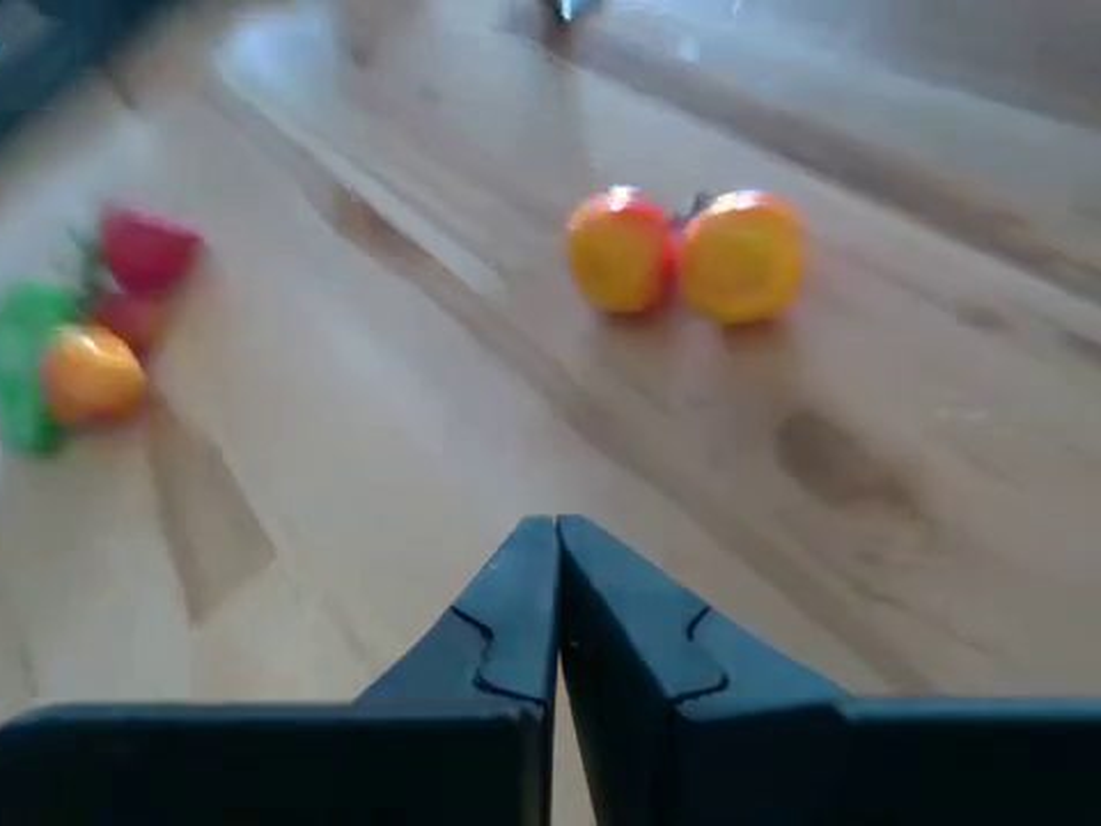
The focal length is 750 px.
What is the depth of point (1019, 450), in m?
0.152
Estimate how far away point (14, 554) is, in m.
0.246
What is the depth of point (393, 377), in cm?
22.4
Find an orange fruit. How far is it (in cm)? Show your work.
Pixel: (742, 251)
Edge pixels: (742, 191), (742, 322)
Apparent size = 322 − 191 = 131 px
Physical size ≈ 3.1 cm
Distance from the camera = focal length × physical size / apparent size = 750 × 3.1 / 131 = 17.7 cm
